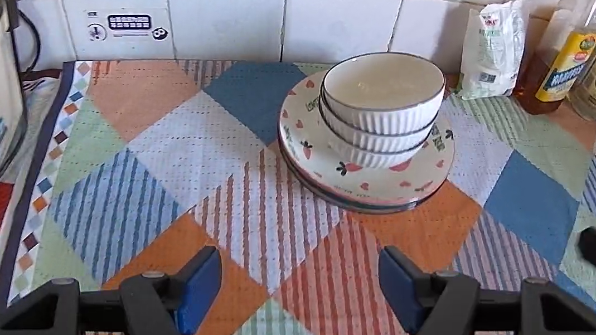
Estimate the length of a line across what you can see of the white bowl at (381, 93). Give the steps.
Real size ≈ 11.4 cm
Edges: (321, 90), (443, 96)
Size in pixels = √((443 - 321)² + (96 - 90)²) = 122 px
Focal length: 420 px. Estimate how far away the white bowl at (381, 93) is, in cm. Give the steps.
Distance = focal length · real size / size in pixels = 420 · 11.4 / 122 = 39.2 cm
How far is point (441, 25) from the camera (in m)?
0.54
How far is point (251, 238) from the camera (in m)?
0.41
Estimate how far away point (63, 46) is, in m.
0.52
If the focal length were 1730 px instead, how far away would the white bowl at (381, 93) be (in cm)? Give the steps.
Distance = focal length · real size / size in pixels = 1730 · 11.4 / 122 = 161.7 cm
